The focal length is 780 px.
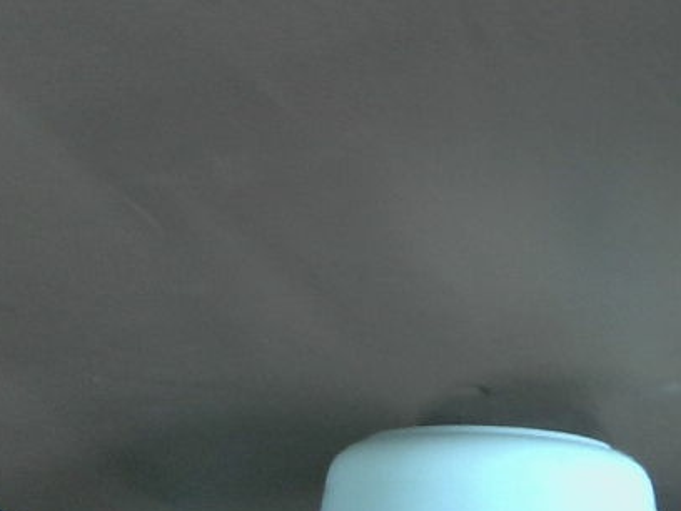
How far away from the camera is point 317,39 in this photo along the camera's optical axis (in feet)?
0.269

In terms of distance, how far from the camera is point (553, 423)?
0.145 metres

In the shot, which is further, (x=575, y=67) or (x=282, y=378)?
(x=282, y=378)

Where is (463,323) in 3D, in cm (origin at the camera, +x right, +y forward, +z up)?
(1.9, 12.2, -1.1)

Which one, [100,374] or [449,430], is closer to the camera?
[449,430]

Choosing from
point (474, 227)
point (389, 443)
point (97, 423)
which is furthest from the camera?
point (97, 423)

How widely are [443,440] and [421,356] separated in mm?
19

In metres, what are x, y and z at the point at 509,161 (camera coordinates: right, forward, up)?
(0.020, 0.091, 0.011)

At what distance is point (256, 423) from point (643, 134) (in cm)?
11.6

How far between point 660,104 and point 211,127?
0.172 ft

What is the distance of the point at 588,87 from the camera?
0.079 metres

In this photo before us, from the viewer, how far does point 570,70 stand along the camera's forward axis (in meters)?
0.078

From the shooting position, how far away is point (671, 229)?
9.4 centimetres

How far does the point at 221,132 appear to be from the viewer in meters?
0.097

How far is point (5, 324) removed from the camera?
0.513 feet

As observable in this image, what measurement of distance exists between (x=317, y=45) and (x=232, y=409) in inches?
4.15

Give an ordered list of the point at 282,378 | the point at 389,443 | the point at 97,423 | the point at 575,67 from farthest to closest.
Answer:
1. the point at 97,423
2. the point at 282,378
3. the point at 389,443
4. the point at 575,67

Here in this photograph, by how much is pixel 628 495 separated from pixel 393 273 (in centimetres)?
5.0

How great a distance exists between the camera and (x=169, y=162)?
0.105 m

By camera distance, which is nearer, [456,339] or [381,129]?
[381,129]

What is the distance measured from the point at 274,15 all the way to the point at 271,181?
2.7 centimetres

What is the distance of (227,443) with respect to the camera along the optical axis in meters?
0.187

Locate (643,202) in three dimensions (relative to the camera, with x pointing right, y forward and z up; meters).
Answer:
(0.037, 0.091, 0.006)
